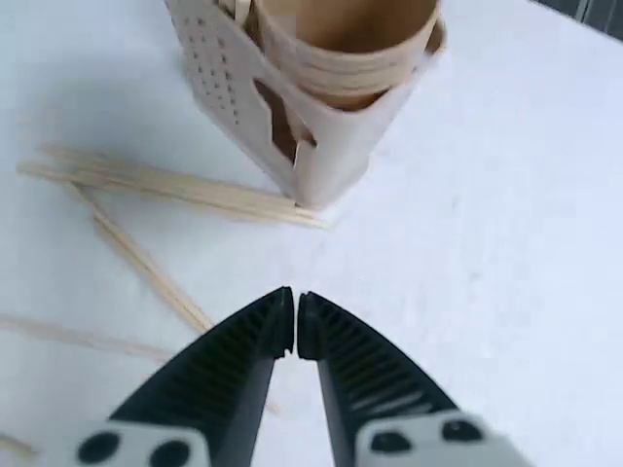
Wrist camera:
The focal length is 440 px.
[request] What's the z-distance of the spot at (x=296, y=22) from the camera? Answer in cm. Round it. Don't use digits.
[reply] Twenty-one centimetres
[request] How far is the spot at (x=242, y=89) from me, looking through this camera? Answer in cm. Round it. Don't use digits.
[reply] Twenty-five centimetres
[request] Length of the straight line joining the spot at (x=359, y=189) and the spot at (x=73, y=342)? Answer in cm. Round it. Don't use digits.
[reply] Twenty-three centimetres
[request] How far away from the viewer does the spot at (x=359, y=189) sit? Answer in cm. Round it. Don't use digits.
[reply] Thirty-four centimetres
[request] Work out how far the spot at (x=296, y=22) is from the spot at (x=160, y=106). Answer in cm. Round it. Don't use digits.
[reply] Seventeen centimetres
[request] If you measured straight from the spot at (x=108, y=74) to the spot at (x=483, y=274) with a ruler, what would you get? Answer in cm. Round it. Don't use digits.
[reply] Thirty-three centimetres
[request] Can you tell how far the spot at (x=483, y=274) is from the camera? Answer in cm. Round it. Don't use digits.
[reply] Thirty-four centimetres
